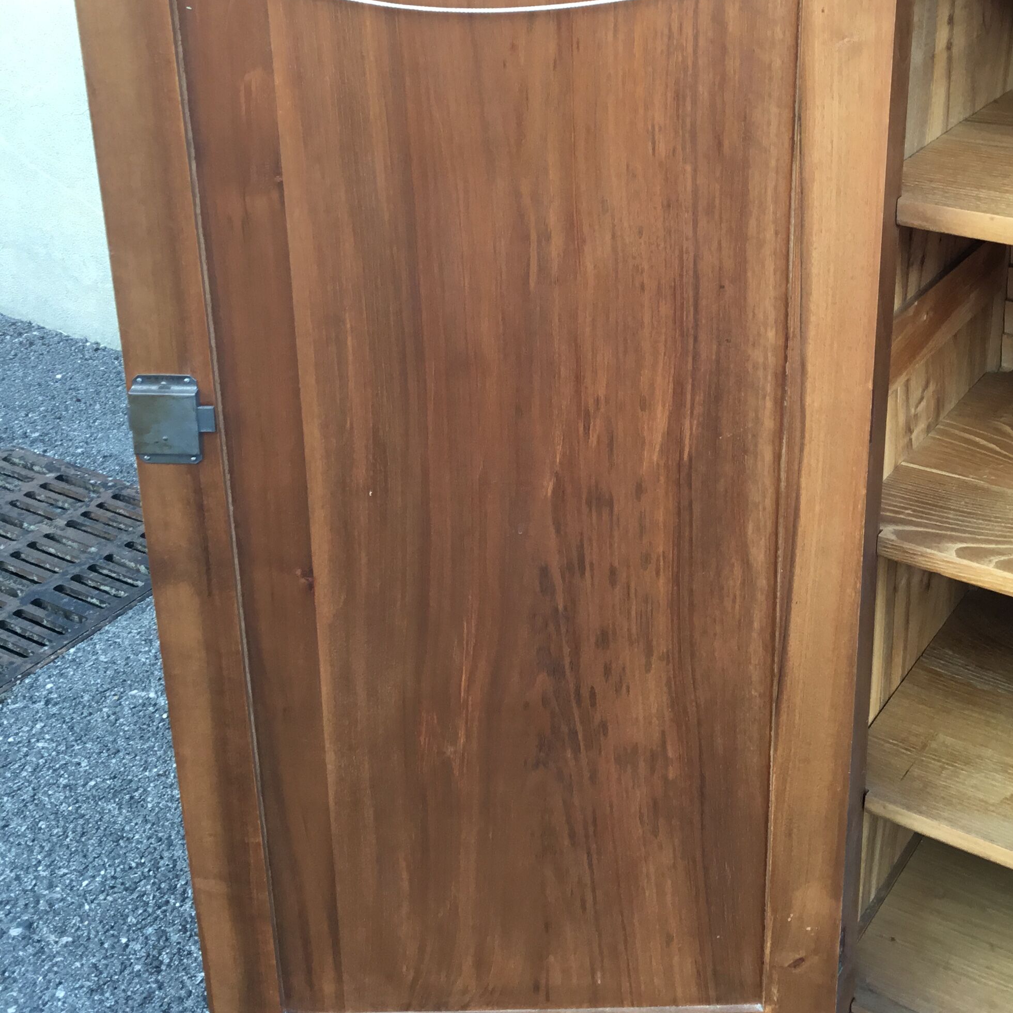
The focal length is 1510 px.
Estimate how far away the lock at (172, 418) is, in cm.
116.8
